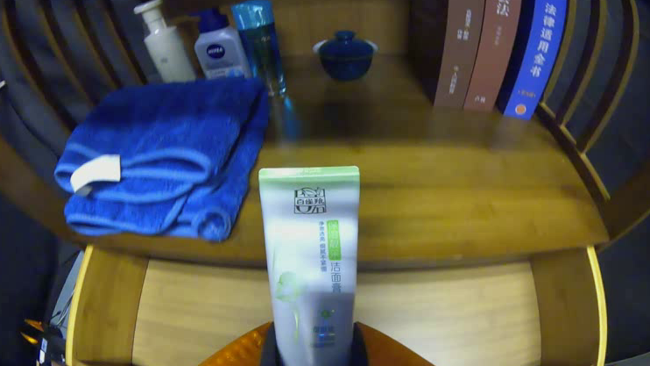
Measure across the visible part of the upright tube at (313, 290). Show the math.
True size ≈ 3.4 cm
Edge pixels: (271, 292), (356, 290)
Apparent size = √((356 − 271)² + (292 − 290)²) = 85 px
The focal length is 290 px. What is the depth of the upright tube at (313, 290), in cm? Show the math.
Distance from the camera = focal length × true size / apparent size = 290 × 3.4 / 85 = 11.6 cm
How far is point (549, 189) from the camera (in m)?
0.202
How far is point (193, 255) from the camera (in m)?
0.207
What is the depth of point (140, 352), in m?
0.261
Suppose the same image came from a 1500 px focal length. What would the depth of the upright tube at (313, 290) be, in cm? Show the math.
Distance from the camera = focal length × true size / apparent size = 1500 × 3.4 / 85 = 60.0 cm
